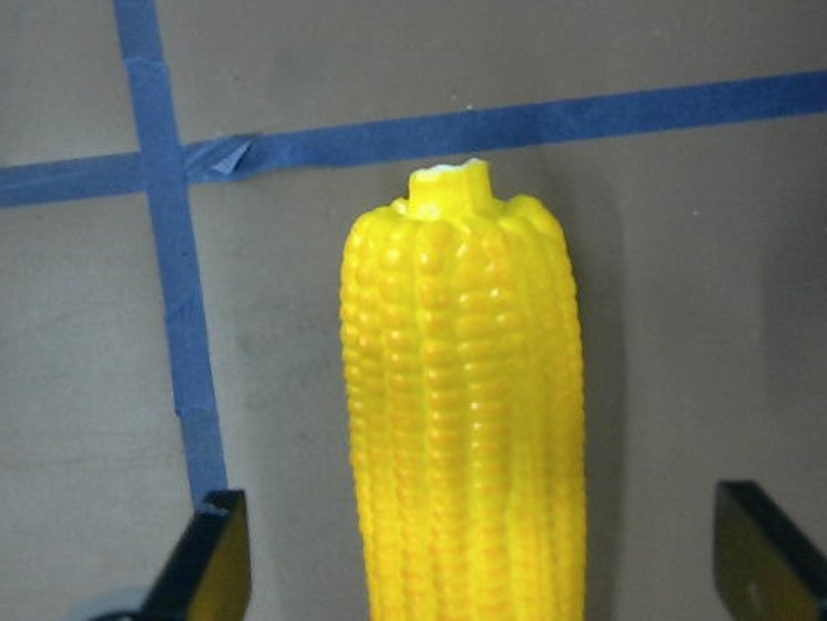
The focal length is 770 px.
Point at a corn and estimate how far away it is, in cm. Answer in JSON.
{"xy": [461, 336], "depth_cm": 14.4}
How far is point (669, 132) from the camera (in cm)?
18.3
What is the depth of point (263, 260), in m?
0.189
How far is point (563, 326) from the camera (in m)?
0.155
